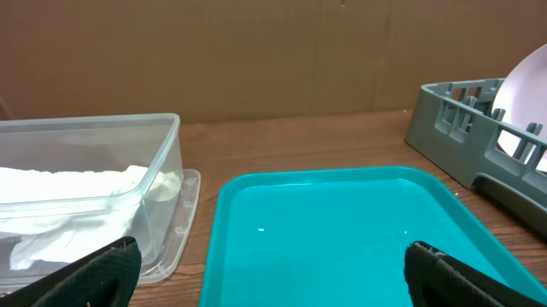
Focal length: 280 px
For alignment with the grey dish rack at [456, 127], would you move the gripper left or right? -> right
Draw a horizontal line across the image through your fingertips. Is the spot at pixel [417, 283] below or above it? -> below
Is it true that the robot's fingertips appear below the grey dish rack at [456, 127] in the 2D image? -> yes
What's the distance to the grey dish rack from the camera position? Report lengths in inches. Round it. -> 16
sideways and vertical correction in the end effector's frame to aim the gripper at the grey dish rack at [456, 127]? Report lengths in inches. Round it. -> right 11; down 3
